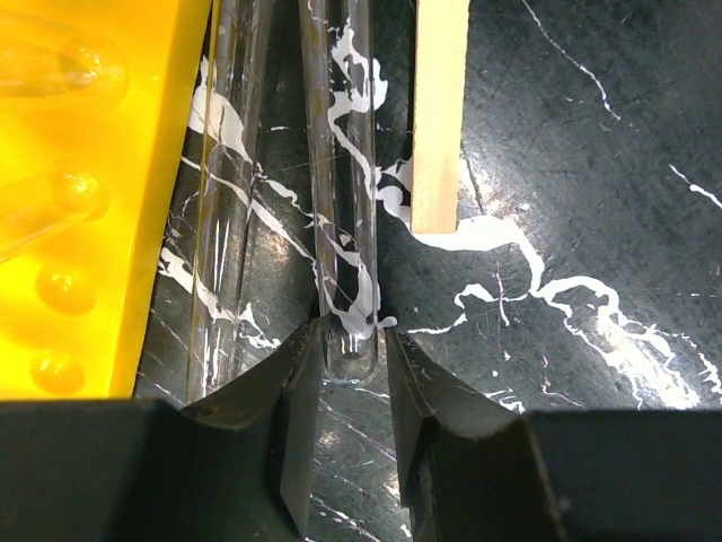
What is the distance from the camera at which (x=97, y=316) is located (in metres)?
0.14

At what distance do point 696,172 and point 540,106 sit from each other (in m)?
0.05

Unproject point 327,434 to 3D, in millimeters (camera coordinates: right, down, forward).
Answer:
(-13, 61, 170)

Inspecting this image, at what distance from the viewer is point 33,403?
34mm

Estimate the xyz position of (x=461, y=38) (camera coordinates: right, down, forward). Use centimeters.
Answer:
(2.5, -6.0, 11.1)

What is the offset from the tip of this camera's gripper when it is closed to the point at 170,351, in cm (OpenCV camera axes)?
(-6.6, 0.8, 0.6)

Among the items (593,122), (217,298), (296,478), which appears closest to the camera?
(296,478)

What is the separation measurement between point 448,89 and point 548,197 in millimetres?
46

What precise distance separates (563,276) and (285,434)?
0.366 ft

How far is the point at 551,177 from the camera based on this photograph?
0.433 ft

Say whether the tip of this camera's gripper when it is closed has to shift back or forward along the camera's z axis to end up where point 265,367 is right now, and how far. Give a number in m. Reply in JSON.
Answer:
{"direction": "back", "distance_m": 0.051}

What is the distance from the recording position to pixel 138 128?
0.375 ft

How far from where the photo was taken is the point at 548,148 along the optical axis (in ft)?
0.42

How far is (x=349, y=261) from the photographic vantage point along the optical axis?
0.14 m

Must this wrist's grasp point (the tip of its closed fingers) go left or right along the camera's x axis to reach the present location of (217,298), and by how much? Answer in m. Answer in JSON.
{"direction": "left", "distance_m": 0.047}

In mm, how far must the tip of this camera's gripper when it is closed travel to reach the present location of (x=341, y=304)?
11

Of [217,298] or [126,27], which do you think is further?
[217,298]

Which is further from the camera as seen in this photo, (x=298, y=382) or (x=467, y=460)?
(x=298, y=382)

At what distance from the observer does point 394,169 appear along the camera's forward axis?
0.13 metres

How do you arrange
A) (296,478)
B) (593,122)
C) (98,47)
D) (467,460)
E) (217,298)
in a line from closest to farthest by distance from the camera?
(467,460), (296,478), (98,47), (593,122), (217,298)

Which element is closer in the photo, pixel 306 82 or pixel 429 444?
pixel 429 444

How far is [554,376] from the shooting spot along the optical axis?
0.16 m

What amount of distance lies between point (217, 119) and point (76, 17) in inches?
1.51

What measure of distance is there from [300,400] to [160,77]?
0.09 meters

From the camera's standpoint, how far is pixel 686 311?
0.15 m

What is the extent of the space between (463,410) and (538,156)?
0.09 m

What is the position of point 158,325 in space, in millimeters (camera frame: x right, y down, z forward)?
(-71, 18, 152)
